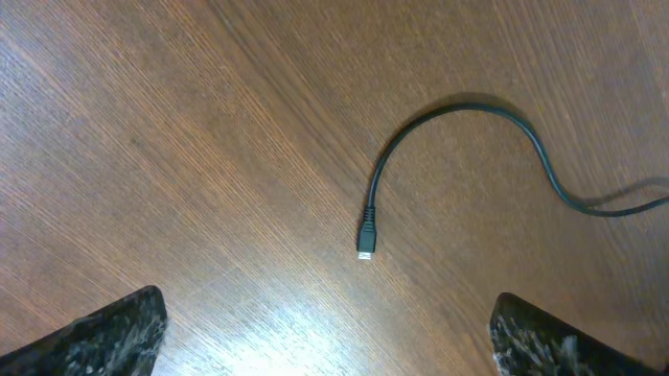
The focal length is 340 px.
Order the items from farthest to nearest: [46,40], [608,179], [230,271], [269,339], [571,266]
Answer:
1. [571,266]
2. [608,179]
3. [269,339]
4. [230,271]
5. [46,40]

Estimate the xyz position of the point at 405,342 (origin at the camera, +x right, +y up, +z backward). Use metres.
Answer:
(0.066, -0.146, -0.322)

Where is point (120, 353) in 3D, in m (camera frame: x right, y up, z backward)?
(-0.047, -0.036, -0.074)

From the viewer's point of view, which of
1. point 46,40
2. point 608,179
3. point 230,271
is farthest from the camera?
point 608,179

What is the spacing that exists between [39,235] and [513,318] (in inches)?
11.55

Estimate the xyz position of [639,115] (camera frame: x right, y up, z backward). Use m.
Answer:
(0.273, 0.066, -0.302)

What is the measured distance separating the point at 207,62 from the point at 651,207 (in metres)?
0.428

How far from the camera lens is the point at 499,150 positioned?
28.5cm

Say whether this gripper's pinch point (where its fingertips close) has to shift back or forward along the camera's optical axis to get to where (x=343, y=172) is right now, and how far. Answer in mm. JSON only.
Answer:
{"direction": "forward", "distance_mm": 169}

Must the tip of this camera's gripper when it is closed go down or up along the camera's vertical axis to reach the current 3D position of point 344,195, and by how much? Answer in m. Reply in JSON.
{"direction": "up", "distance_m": 0.028}

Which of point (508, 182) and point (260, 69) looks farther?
point (508, 182)

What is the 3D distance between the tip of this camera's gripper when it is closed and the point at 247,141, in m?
0.175

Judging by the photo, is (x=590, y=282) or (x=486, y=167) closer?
(x=486, y=167)

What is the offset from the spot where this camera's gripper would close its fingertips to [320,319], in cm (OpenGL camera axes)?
(-1.2, -8.1, -20.2)

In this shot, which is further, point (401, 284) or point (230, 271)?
point (401, 284)

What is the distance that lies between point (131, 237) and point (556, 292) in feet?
1.289

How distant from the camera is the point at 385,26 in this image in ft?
0.788

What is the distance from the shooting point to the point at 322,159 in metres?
0.258

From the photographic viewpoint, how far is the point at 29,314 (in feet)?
0.816

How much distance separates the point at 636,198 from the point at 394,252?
250mm

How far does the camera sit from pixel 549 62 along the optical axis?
0.271m

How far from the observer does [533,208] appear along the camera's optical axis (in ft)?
1.010

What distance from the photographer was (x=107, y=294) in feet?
0.837

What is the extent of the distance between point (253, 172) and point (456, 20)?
0.613 ft

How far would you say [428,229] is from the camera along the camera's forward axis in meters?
0.293

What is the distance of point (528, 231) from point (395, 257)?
131 mm

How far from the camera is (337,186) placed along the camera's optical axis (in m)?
0.266
